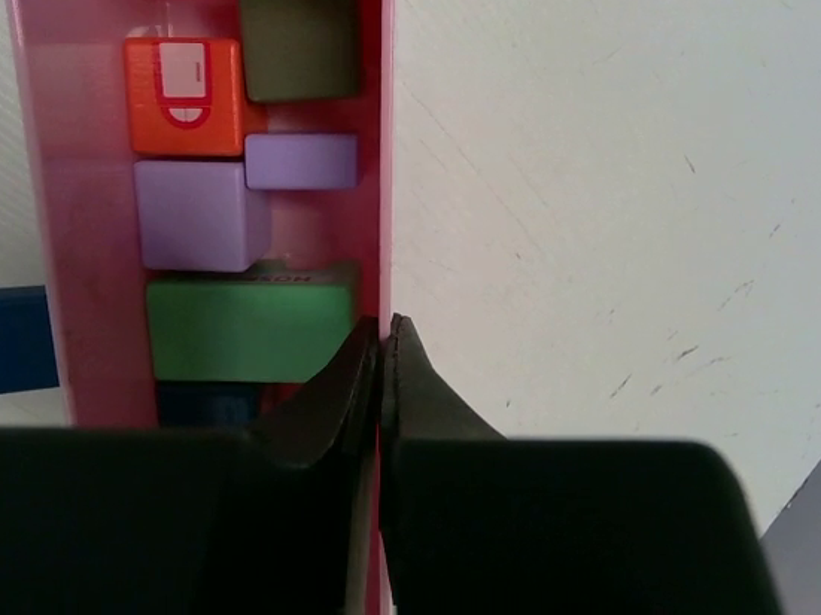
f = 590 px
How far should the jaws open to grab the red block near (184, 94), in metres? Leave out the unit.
0.029
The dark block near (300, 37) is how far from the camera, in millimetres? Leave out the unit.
145
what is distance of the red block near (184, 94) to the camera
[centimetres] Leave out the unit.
14.6
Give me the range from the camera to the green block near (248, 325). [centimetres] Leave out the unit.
16.4
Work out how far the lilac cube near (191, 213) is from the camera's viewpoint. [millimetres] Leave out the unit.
154
